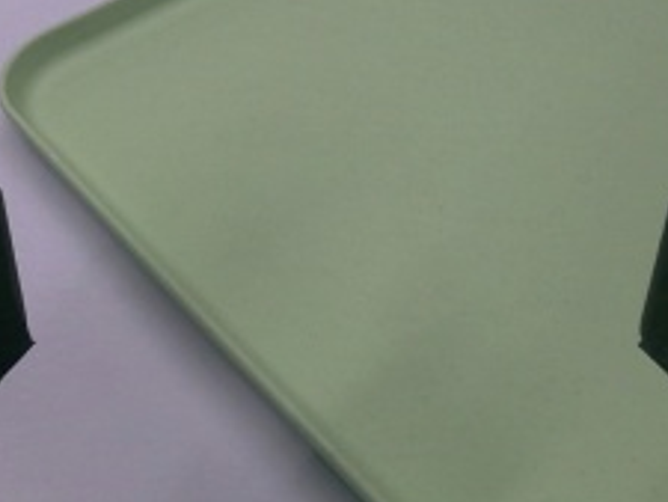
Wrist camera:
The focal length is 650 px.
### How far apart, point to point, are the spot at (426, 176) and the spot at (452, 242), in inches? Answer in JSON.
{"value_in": 1.1}

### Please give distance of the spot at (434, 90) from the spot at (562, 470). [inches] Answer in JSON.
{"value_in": 5.6}

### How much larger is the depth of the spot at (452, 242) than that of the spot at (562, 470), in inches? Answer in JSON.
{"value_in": 1.6}

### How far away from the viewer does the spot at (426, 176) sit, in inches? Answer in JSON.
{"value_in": 8.7}

